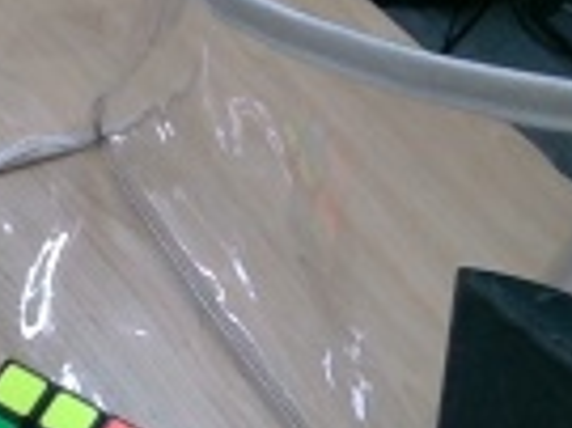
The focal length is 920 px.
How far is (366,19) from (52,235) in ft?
0.882

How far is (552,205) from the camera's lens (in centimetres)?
51.9

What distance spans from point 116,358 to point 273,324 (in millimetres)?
74

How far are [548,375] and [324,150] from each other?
0.407 meters

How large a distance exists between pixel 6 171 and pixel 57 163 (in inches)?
1.00

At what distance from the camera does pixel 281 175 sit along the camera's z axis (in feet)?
1.534

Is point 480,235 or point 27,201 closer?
point 27,201

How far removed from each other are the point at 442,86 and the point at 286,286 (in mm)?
230

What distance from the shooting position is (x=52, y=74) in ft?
1.512

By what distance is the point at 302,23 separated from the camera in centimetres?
20.6

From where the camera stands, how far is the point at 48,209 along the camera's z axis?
0.403m

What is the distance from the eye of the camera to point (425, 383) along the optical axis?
0.410m

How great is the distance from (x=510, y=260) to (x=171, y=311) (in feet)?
0.590

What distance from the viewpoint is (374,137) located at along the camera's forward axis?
511 mm

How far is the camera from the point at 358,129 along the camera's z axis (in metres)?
0.510

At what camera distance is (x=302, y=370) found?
39.2 cm

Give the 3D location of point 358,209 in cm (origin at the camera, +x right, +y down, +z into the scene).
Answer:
(3.3, -0.2, 46.8)

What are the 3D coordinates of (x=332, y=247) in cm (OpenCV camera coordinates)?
(2.0, 1.6, 44.5)

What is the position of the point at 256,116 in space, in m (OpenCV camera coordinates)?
(-0.017, -0.050, 0.491)
